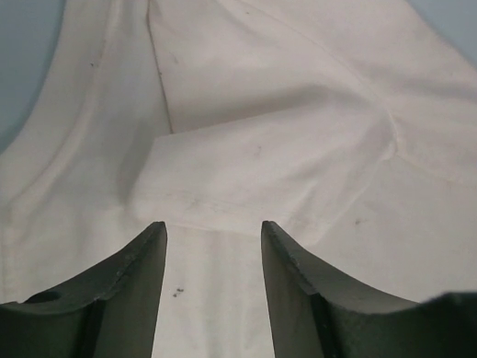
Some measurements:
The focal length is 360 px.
(1) How much space is there between your fingertips and the cloth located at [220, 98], in inches? No need to be exact. Format: JSON
Solution: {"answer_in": 4}
